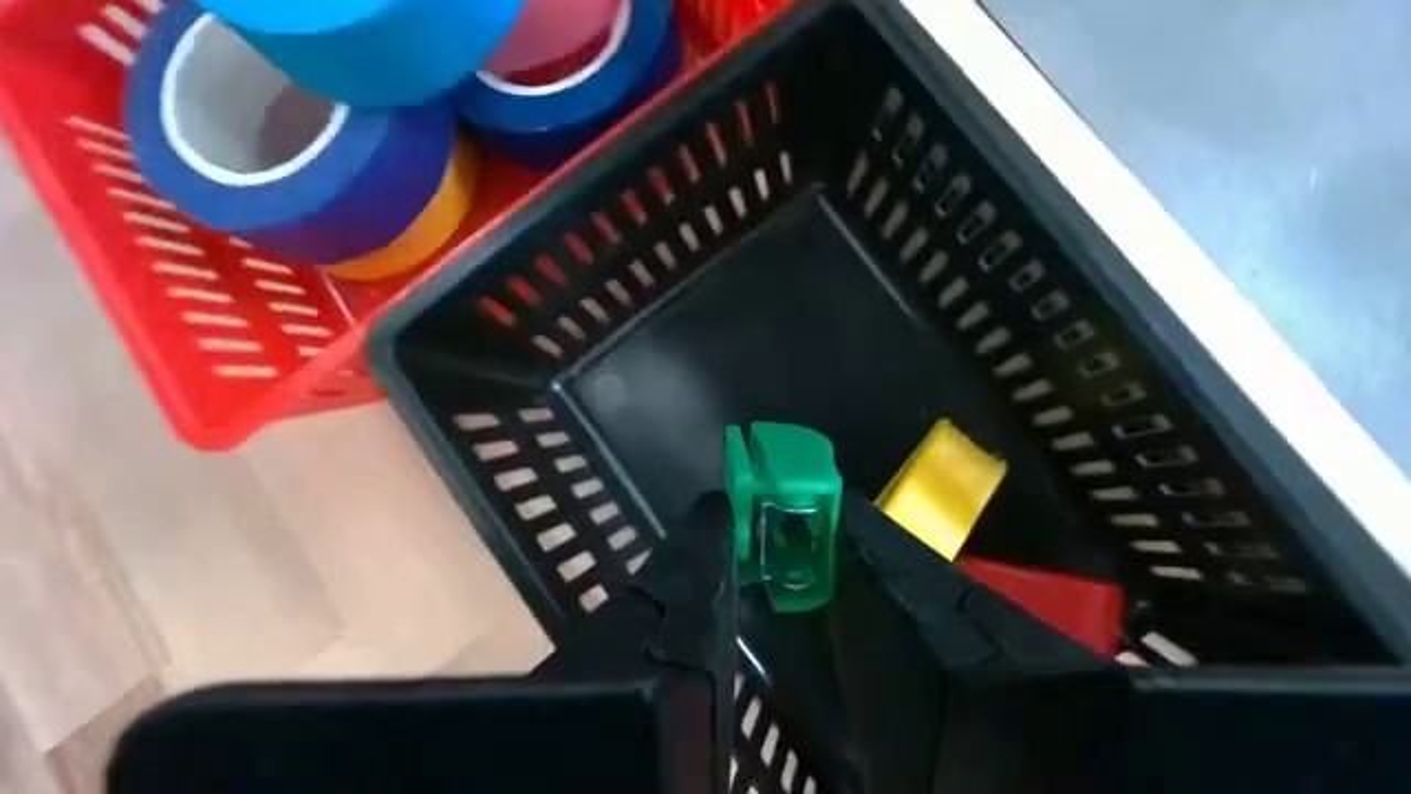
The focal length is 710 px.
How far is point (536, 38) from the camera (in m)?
0.154
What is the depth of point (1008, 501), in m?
0.165
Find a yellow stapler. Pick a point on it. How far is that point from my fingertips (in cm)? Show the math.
Where the fingertips would meet: pixel (788, 517), depth ~ 10.9 cm
Yellow stapler: pixel (944, 486), depth ~ 14.8 cm
Forward = object depth - fingertip depth = 14.8 - 10.9 = 3.9 cm
Right of the fingertips ~ 3.6 cm
Down from the fingertips ~ 0.0 cm
Straight-line distance = sqrt(forward**2 + right**2 + down**2) = sqrt(3.9**2 + 3.6**2 + 0.0**2) = 5.3 cm
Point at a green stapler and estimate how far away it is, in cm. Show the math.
Location: (785, 512)
Edges: (733, 517), (838, 517)
Size in the image = 838 - 733 = 105 px
Physical size ~ 1.4 cm
Distance from the camera = focal length * physical size / size in the image = 710 * 1.4 / 105 = 9.5 cm
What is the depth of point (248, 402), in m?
0.145
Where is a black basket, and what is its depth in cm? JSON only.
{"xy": [1059, 442], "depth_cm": 15.6}
